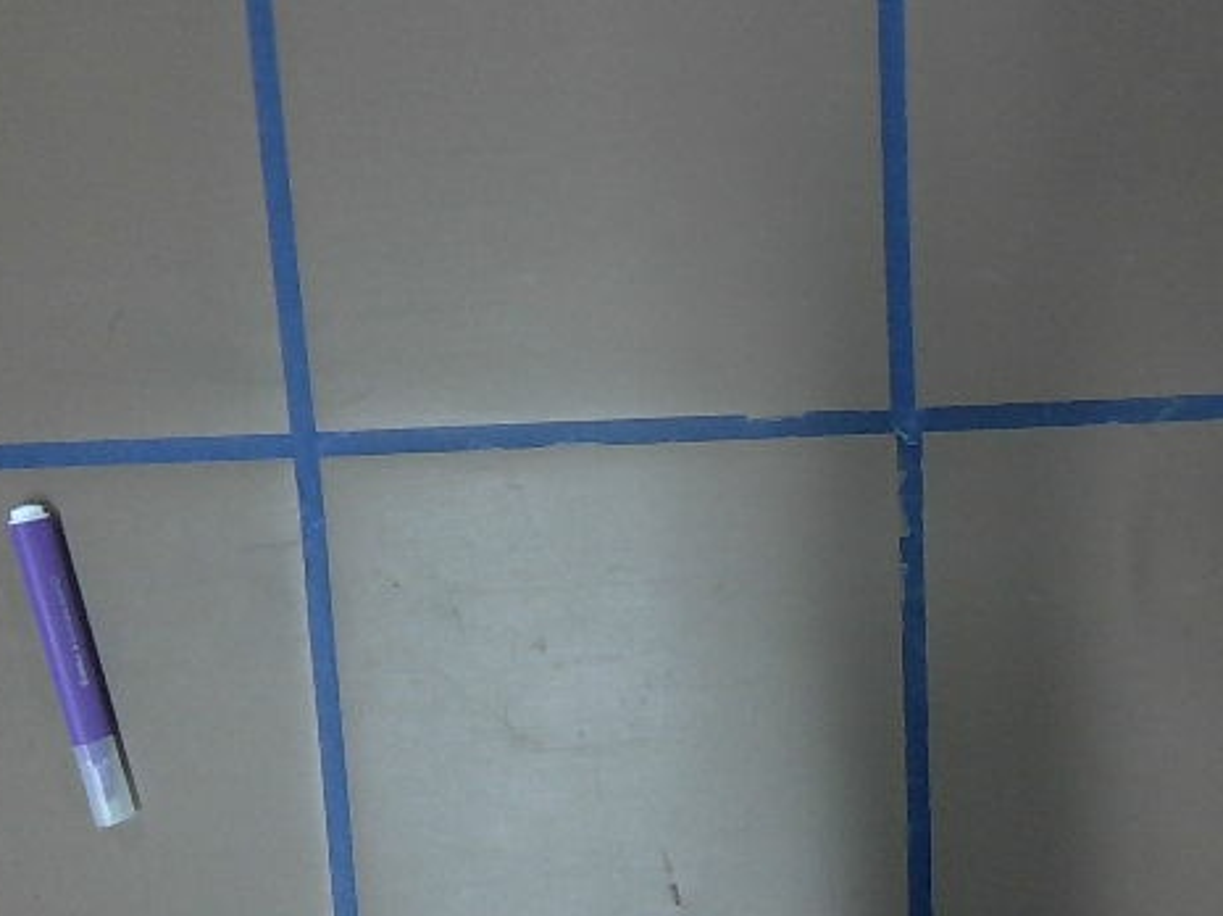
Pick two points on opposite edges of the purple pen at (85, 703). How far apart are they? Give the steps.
Real size ≈ 13.4 cm
Endpoints: (28, 506), (120, 822)
Size in the image = √((120 − 28)² + (822 − 506)²) = 329 px
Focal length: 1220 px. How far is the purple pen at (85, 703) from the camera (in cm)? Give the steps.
Distance from the camera = focal length × real size / size in the image = 1220 × 13.4 / 329 = 49.7 cm
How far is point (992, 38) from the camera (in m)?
0.466
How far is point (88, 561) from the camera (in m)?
0.492
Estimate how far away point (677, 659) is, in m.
0.499
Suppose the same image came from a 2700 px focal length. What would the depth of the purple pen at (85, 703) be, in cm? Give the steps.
Distance from the camera = focal length × real size / size in the image = 2700 × 13.4 / 329 = 110.0 cm
